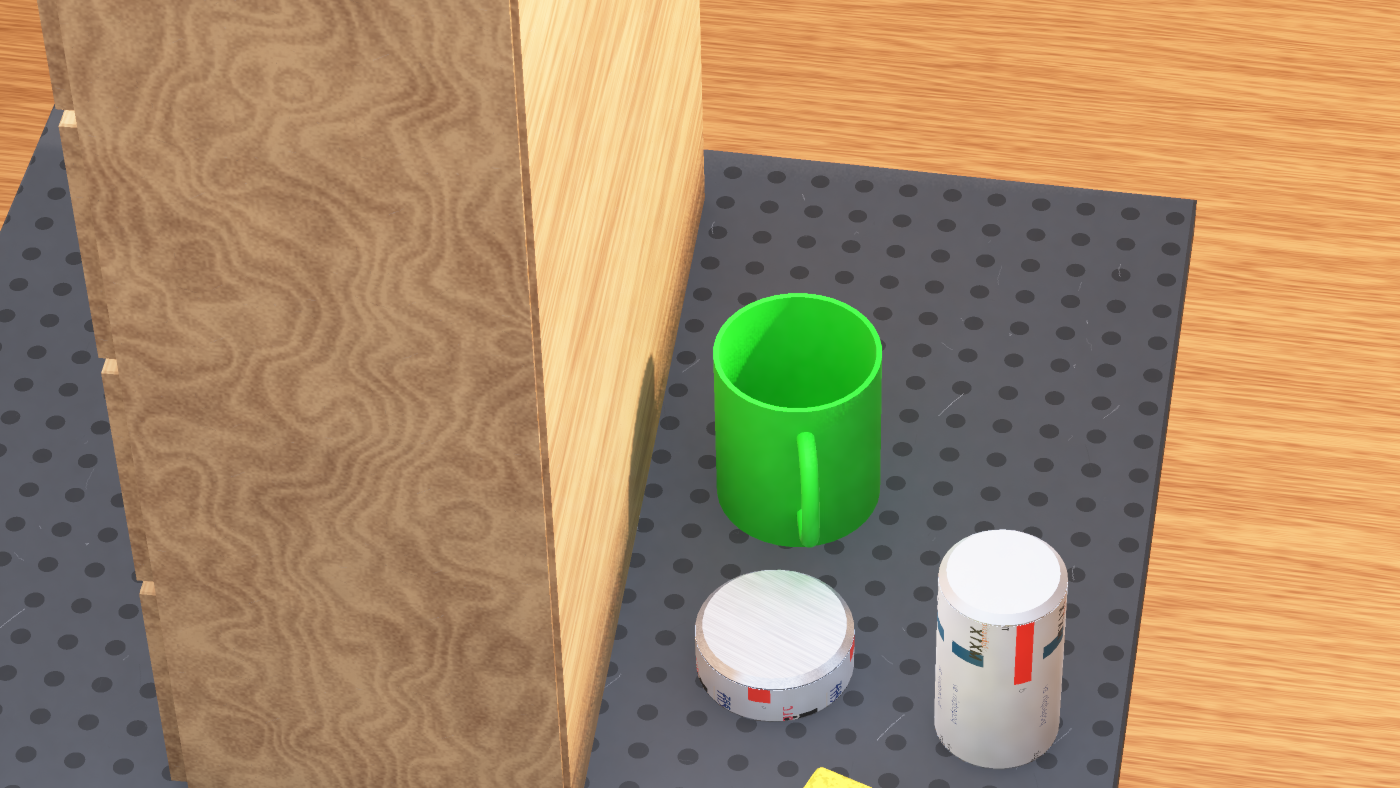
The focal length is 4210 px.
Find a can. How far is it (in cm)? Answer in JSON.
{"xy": [774, 645], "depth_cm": 223.4}
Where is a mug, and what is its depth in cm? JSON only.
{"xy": [798, 450], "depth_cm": 225.9}
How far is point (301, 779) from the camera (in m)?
2.185
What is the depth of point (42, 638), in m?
2.295
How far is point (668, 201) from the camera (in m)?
2.359
